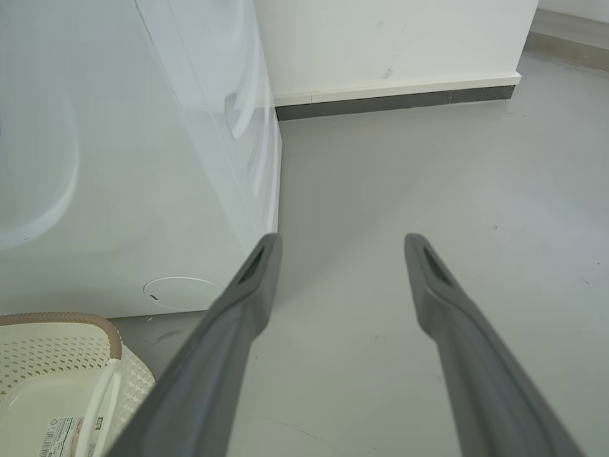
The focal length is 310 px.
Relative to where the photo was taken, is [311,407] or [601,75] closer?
[311,407]

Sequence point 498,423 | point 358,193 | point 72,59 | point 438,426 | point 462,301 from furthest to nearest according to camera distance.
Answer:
point 358,193, point 438,426, point 72,59, point 462,301, point 498,423

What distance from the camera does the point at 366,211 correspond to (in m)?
0.67

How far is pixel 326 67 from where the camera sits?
0.82 metres

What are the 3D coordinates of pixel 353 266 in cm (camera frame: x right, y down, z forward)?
(9.1, 7.2, 58.8)

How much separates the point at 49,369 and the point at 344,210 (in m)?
0.57

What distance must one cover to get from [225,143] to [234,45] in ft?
0.60

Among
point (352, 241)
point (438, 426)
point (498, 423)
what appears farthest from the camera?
point (352, 241)

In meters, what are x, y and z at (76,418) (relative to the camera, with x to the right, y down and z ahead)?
(-0.332, 0.277, 0.477)

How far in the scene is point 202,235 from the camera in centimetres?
37.9

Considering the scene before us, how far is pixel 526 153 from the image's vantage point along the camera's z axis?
0.71 m

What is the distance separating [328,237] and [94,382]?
1.485 feet

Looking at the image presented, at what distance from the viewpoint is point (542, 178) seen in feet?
2.16

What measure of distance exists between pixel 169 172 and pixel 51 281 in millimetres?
287

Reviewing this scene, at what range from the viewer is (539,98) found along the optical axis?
0.85 m

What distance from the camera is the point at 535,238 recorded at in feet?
1.85

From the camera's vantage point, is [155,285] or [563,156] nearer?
[155,285]

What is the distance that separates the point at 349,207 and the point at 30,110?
1.724 feet

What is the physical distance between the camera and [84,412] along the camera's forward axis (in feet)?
1.58

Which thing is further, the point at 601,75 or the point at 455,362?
the point at 601,75

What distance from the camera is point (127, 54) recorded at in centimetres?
22.2

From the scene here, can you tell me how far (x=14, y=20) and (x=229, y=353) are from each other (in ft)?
0.95

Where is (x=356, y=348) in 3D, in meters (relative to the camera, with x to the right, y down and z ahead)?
(0.082, 0.190, 0.493)
